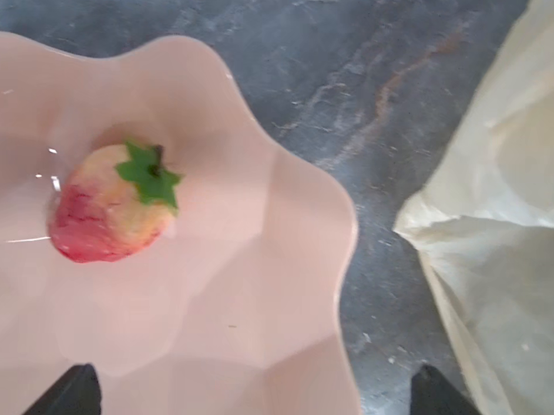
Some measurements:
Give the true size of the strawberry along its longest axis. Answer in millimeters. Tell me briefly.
Approximately 70 mm.
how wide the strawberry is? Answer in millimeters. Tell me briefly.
Just about 48 mm.
